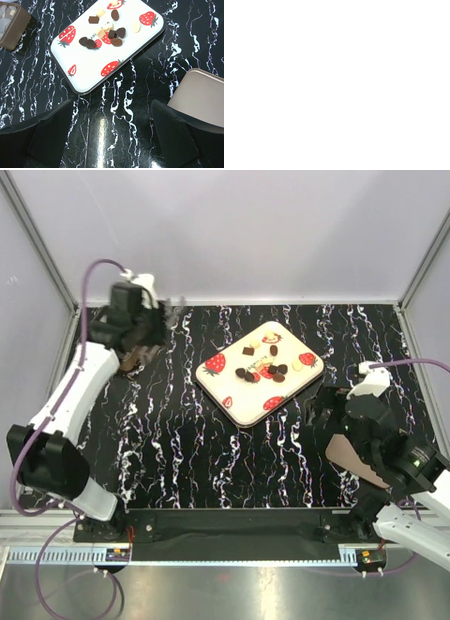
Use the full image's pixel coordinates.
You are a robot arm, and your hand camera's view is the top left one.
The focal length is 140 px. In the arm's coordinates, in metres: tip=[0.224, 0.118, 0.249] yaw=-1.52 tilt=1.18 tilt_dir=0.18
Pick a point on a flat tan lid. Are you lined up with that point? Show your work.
Flat tan lid: at (199, 98)
Going straight down, the gripper lands at: (140, 117)
Offset right in the image ≈ 0.148 m
Offset up in the image ≈ 0.040 m
Image right, in the arm's axes = (cos(yaw), sin(yaw)) = (cos(-1.52), sin(-1.52)) = (0.051, -0.999)
Image up, in the arm's axes = (-sin(yaw), cos(yaw)) = (0.999, 0.051)
Move = offset right · image right + offset up · image up = 0.148 · (0.051, -0.999) + 0.040 · (0.999, 0.051) = (0.048, -0.146) m
Goal = tip + move = (0.224, 0.118) + (0.048, -0.146) = (0.272, -0.028) m
Distance to move = √(0.048² + (-0.146)²) = 0.154 m
Lined up (within 0.02 m)? 0.154 ≥ 0.02, so no
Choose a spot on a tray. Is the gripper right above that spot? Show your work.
Tray: at (88, 75)
Going straight down, the gripper lands at: (140, 117)
Offset right in the image ≈ -0.154 m
Offset up in the image ≈ 0.135 m
Image right, in the arm's axes = (cos(yaw), sin(yaw)) = (cos(-1.52), sin(-1.52)) = (0.051, -0.999)
Image up, in the arm's axes = (-sin(yaw), cos(yaw)) = (0.999, 0.051)
Move = offset right · image right + offset up · image up = -0.154 · (0.051, -0.999) + 0.135 · (0.999, 0.051) = (0.127, 0.161) m
Goal = tip + move = (0.224, 0.118) + (0.127, 0.161) = (0.351, 0.279) m
Distance to move = √(0.127² + 0.161²) = 0.205 m
Lined up (within 0.02 m)? 0.205 ≥ 0.02, so no
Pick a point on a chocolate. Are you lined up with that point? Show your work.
Chocolate: at (112, 33)
Going straight down, the gripper lands at: (140, 117)
Offset right in the image ≈ -0.068 m
Offset up in the image ≈ 0.262 m
Image right, in the arm's axes = (cos(yaw), sin(yaw)) = (cos(-1.52), sin(-1.52)) = (0.051, -0.999)
Image up, in the arm's axes = (-sin(yaw), cos(yaw)) = (0.999, 0.051)
Move = offset right · image right + offset up · image up = -0.068 · (0.051, -0.999) + 0.262 · (0.999, 0.051) = (0.258, 0.081) m
Goal = tip + move = (0.224, 0.118) + (0.258, 0.081) = (0.482, 0.199) m
Distance to move = √(0.258² + 0.081²) = 0.270 m
Lined up (within 0.02 m)? 0.270 ≥ 0.02, so no
